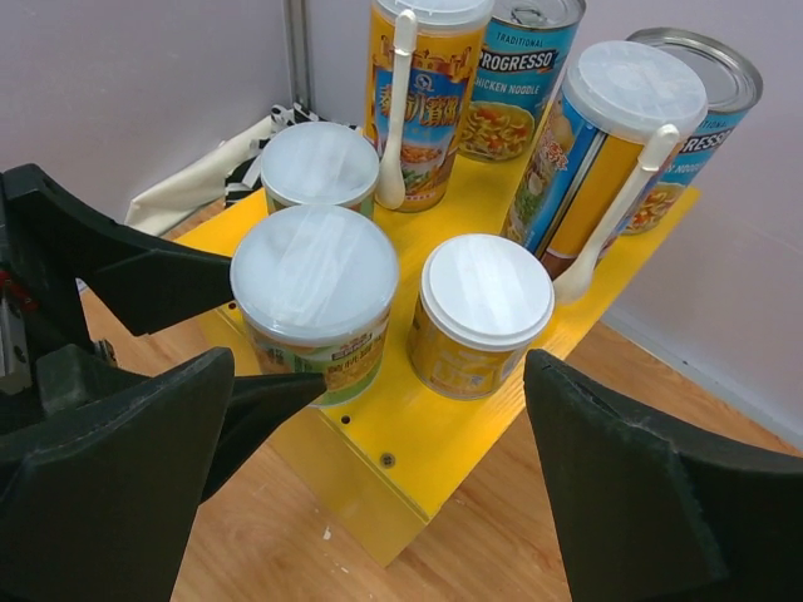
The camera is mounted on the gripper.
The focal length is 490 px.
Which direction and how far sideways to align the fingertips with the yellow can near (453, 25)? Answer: 3.4 cm right.
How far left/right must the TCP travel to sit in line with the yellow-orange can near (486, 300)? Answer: 4.8 cm right.
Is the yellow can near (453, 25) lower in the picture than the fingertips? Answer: No.
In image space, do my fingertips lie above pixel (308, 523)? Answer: Yes.
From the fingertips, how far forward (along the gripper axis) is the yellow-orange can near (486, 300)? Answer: Approx. 6.8 cm.
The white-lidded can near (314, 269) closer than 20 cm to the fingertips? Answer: Yes.
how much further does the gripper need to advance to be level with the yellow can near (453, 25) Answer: Approx. 18.1 cm.
